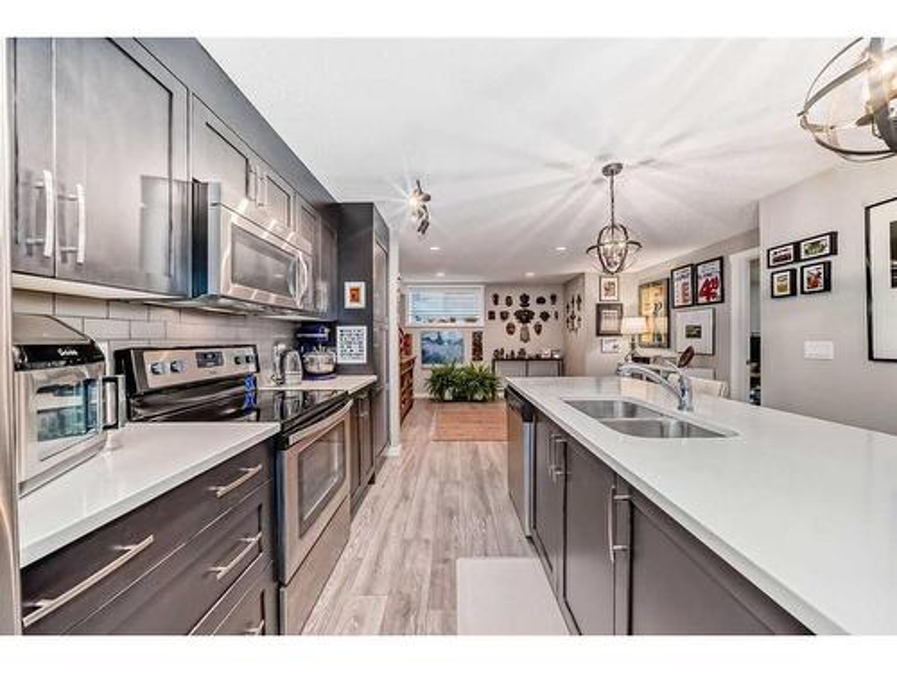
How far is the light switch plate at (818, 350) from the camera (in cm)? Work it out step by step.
Endpoints: (803, 349), (834, 350)
Actual span ≈ 22.0 cm
Apparent span = √((834 - 803)² + (350 - 349)²) = 31 px
Focal length ≈ 390 px
Depth = focal length · actual span / apparent span = 390 · 22.0 / 31 = 276.8 cm
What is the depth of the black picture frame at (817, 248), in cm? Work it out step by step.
Endpoints: (798, 250), (837, 242)
Actual span ≈ 28.3 cm
Apparent span = √((837 - 798)² + (250 - 242)²) = 40 px
Depth = focal length · actual span / apparent span = 390 · 28.3 / 40 = 275.9 cm
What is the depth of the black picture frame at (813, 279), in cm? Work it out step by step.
Endpoints: (815, 262), (815, 293)
Actual span ≈ 21.9 cm
Apparent span = 293 - 262 = 31 px
Depth = focal length · actual span / apparent span = 390 · 21.9 / 31 = 275.5 cm
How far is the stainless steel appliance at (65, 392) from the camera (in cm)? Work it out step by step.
Endpoints: (26, 312), (29, 493)
Actual span ≈ 40.0 cm
Apparent span = √((29 - 26)² + (493 - 312)²) = 181 px
Depth = focal length · actual span / apparent span = 390 · 40.0 / 181 = 86.2 cm
